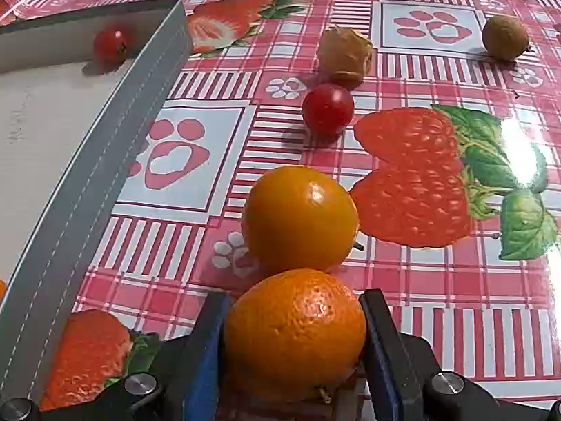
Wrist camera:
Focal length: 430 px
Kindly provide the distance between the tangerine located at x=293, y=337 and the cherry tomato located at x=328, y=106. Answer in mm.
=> 105
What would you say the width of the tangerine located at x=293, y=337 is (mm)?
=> 34
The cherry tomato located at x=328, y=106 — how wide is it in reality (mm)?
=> 20
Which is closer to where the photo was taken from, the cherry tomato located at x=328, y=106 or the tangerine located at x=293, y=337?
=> tangerine
